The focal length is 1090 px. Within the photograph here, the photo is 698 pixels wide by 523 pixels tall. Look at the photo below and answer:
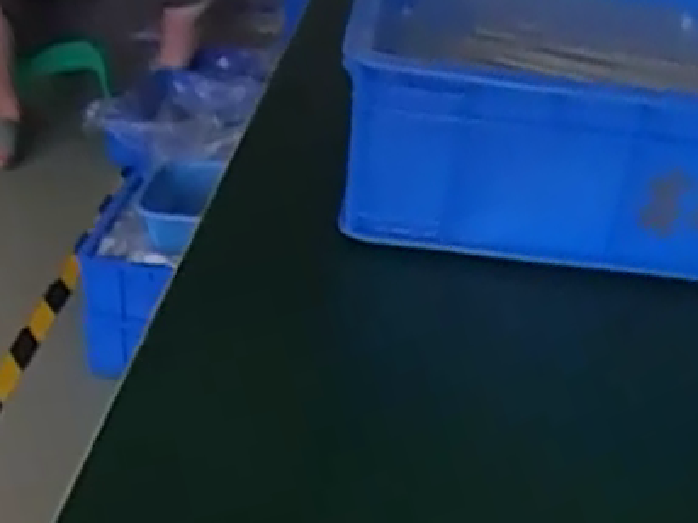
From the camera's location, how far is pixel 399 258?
23.89 inches

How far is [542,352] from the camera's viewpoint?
0.664 metres

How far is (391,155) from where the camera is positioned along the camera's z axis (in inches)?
22.25

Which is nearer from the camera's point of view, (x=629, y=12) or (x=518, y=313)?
(x=518, y=313)

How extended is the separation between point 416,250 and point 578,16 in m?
0.212

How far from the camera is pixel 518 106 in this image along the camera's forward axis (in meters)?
0.558

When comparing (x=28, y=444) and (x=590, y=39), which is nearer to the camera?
(x=590, y=39)

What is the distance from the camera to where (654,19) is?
71.8 cm

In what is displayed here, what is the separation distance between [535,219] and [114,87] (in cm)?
145.7

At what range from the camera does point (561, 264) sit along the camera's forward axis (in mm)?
609

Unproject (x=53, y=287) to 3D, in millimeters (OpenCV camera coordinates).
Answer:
(-431, 41, 1609)

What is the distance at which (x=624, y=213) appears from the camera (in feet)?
1.939

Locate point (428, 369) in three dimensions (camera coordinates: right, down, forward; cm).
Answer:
(5.0, 6.7, 66.9)

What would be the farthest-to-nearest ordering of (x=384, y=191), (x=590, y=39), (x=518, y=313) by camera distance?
(x=590, y=39) → (x=518, y=313) → (x=384, y=191)

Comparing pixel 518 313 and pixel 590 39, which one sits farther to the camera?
pixel 590 39

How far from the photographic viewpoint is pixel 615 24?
0.713m

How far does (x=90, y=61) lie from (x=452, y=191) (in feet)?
4.627

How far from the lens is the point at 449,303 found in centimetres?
62.8

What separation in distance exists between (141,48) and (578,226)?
5.101 ft

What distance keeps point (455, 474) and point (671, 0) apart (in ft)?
1.124

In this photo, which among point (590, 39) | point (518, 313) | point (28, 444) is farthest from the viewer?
point (28, 444)

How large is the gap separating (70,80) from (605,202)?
1.558 metres

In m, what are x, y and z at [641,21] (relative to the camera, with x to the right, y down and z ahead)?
(0.190, -0.154, 0.717)
